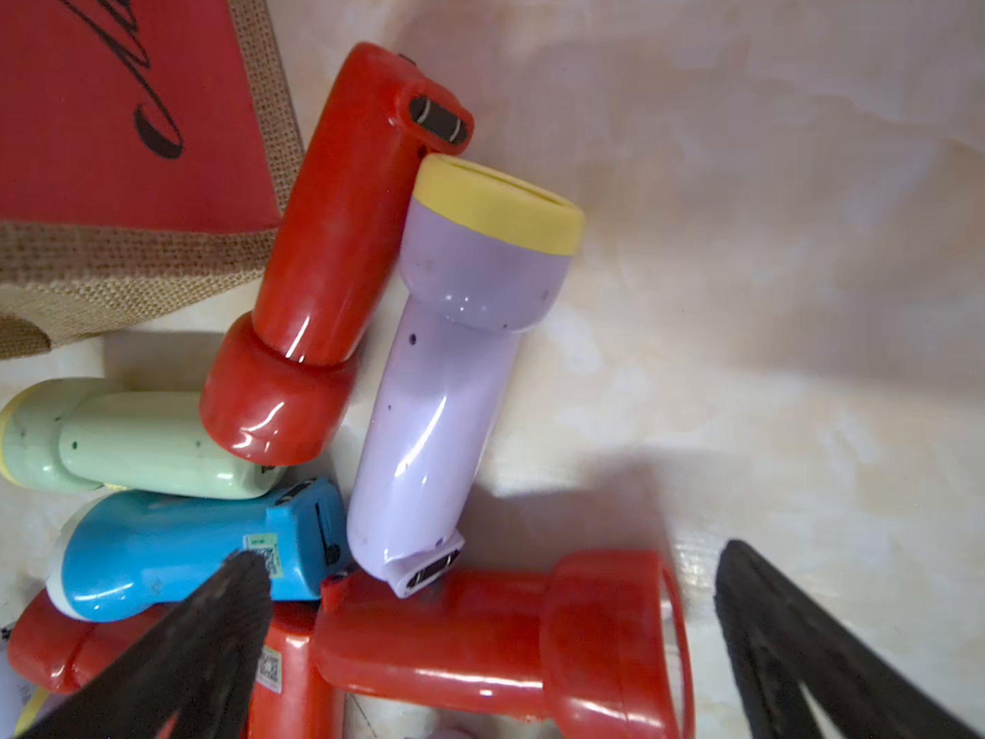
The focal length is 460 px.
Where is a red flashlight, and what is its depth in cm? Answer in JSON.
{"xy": [287, 360], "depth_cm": 14.4}
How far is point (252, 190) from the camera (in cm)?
16.4
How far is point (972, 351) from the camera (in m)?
0.115
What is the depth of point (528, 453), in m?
0.159
